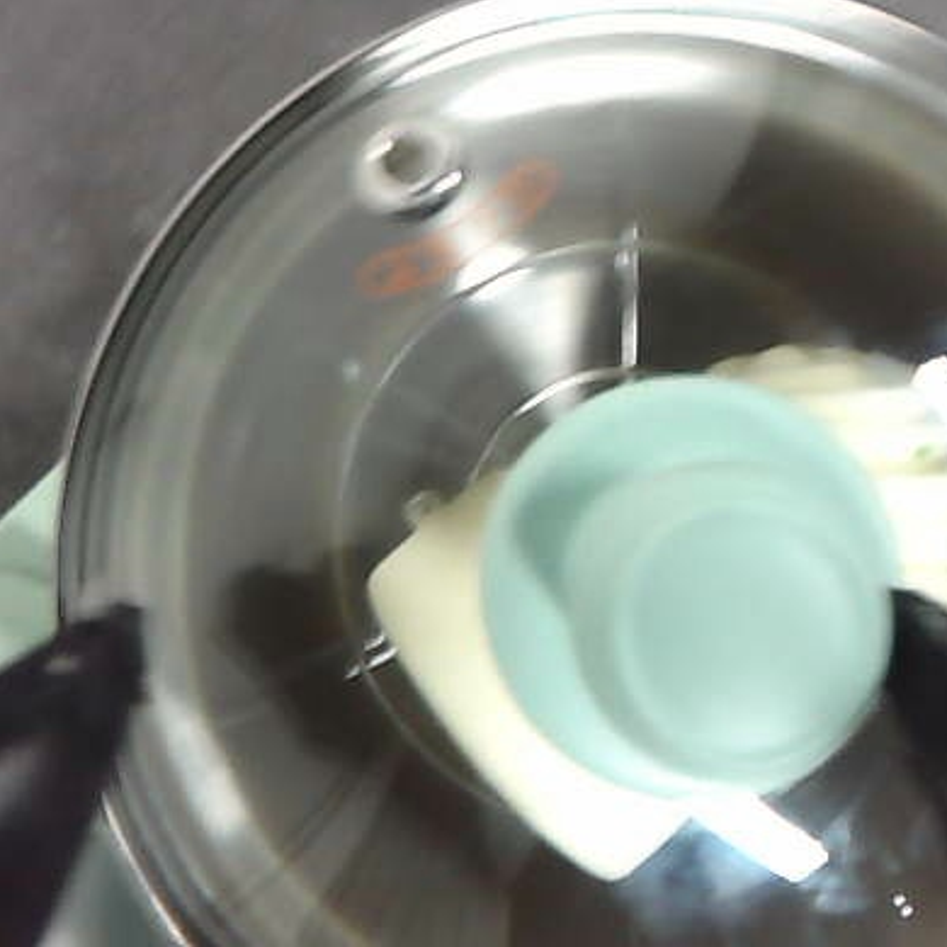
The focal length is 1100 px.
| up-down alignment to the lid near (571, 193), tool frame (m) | up by 0.04 |
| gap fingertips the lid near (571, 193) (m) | 0.07 |
